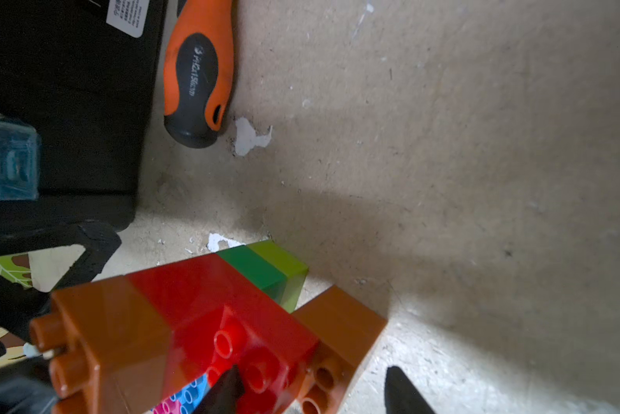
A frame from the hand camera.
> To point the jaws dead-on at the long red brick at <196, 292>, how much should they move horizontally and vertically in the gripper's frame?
44 millimeters left, then 25 millimeters up
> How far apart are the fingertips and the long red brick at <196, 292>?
53 millimeters
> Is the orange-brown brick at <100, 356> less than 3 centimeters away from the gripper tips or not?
no
